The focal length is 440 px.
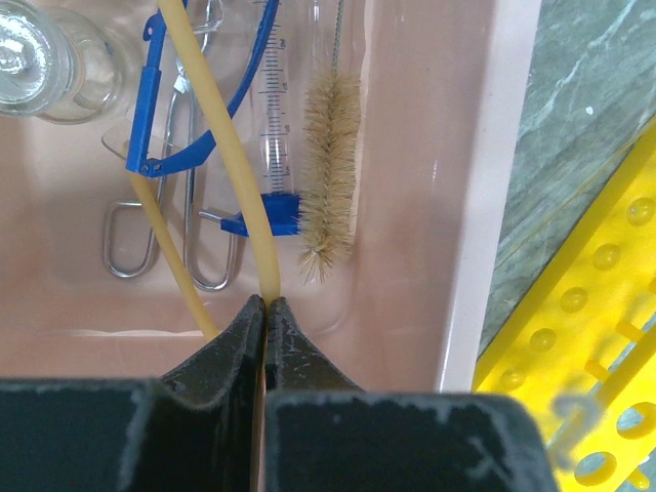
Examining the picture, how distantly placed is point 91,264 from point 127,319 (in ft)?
0.13

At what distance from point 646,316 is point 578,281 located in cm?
5.7

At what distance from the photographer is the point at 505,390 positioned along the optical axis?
30.3 cm

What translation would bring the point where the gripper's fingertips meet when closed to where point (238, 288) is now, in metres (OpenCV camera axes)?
(-0.035, 0.007, 0.117)

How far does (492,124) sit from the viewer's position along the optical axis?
0.368ft

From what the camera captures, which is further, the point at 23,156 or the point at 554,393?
the point at 554,393

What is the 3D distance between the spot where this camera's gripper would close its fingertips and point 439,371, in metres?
0.06

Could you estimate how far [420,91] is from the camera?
0.15 m

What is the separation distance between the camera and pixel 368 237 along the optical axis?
8.11 inches

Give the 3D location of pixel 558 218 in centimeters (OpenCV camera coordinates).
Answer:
(14.2, -1.7, 28.6)

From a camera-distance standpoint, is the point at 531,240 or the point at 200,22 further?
the point at 531,240

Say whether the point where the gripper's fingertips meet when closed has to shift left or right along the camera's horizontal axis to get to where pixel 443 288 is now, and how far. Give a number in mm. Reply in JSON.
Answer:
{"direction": "right", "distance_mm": 52}

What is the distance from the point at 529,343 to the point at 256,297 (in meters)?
0.23

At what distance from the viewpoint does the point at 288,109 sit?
0.771 feet

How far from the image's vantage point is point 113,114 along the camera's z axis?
0.713ft

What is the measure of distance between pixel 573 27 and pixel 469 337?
8.30 inches

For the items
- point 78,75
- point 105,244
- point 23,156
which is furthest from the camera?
point 105,244

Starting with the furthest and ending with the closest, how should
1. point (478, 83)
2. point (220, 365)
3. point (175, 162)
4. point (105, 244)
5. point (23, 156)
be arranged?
point (105, 244) > point (23, 156) > point (175, 162) > point (478, 83) > point (220, 365)

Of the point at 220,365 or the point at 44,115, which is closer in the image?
the point at 220,365

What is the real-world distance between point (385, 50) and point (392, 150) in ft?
0.14

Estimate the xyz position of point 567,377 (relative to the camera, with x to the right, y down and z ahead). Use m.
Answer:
(0.158, 0.087, 0.306)

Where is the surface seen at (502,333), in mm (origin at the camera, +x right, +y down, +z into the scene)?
(114, 58, 301)

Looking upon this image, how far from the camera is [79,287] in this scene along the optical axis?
0.25 metres

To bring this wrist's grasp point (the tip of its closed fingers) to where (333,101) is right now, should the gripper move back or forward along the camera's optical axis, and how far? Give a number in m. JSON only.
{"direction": "forward", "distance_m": 0.056}

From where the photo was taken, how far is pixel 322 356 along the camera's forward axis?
3.59 inches

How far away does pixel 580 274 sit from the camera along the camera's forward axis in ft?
0.93

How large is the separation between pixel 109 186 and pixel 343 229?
134mm
